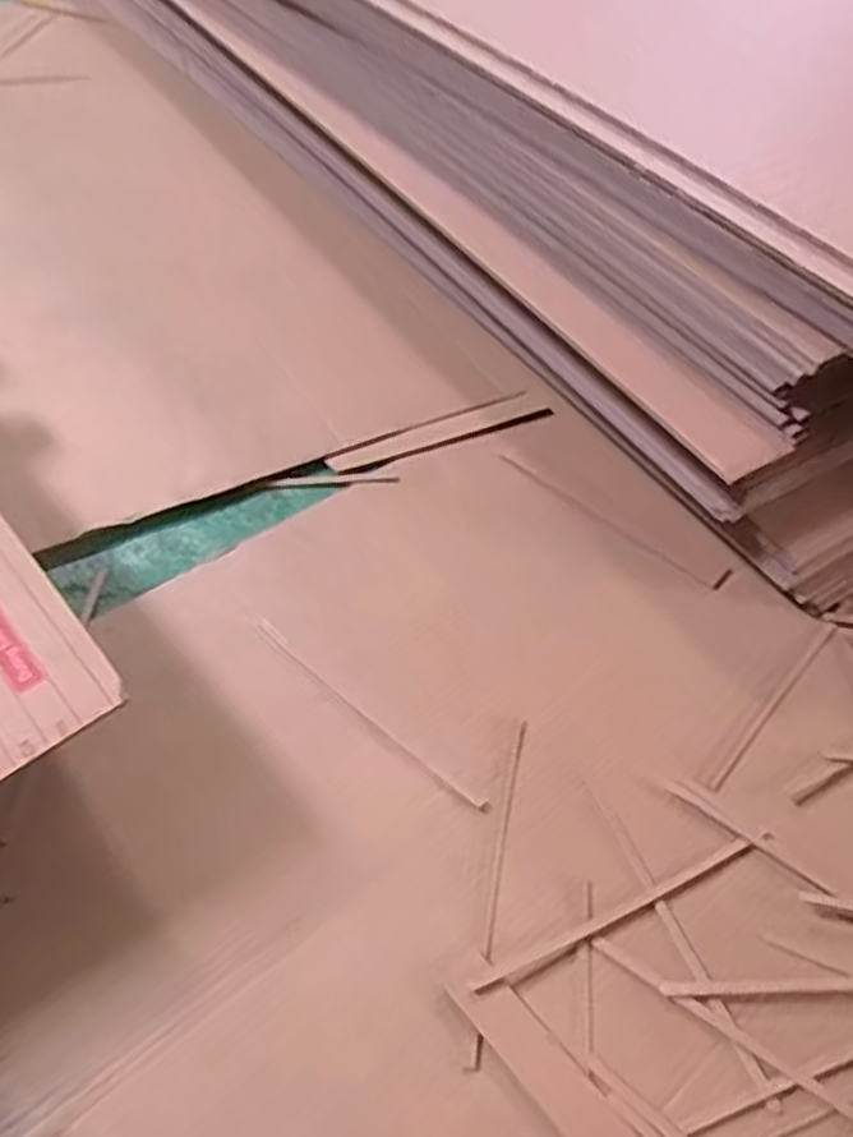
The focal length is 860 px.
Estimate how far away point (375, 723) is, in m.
0.643
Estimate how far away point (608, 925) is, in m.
0.560
